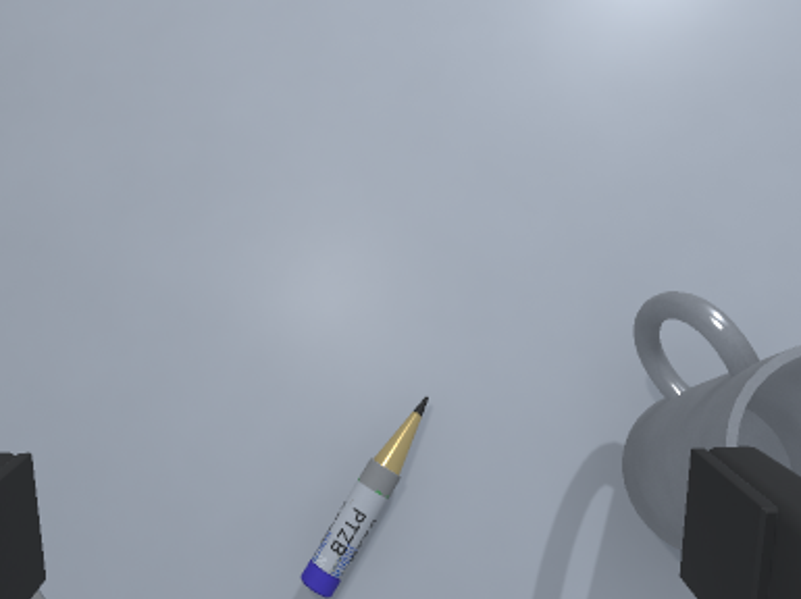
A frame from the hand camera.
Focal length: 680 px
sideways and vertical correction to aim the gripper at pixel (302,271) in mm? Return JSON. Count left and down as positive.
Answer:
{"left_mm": 30, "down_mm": -7}
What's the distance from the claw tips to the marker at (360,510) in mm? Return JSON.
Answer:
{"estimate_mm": 189}
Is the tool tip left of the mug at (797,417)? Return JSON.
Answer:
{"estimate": true}
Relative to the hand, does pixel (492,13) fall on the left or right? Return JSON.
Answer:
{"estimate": "right"}
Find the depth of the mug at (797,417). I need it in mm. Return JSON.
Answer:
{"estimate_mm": 270}
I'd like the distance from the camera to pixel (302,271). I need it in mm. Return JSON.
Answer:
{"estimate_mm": 344}
